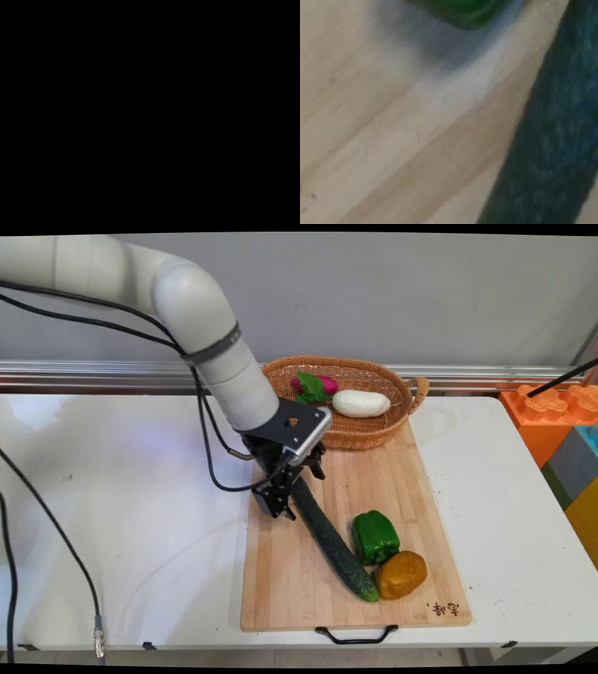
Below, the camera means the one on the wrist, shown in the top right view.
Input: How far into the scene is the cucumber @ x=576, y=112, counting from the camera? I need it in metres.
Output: 0.194 m.
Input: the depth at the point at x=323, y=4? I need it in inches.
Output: 10.2 in.
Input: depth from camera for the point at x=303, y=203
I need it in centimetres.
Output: 25.2 cm.
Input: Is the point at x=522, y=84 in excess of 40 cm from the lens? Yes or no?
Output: No.
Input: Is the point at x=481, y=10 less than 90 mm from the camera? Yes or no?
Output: No.
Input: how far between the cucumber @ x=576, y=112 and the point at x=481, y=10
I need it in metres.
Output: 0.050 m.
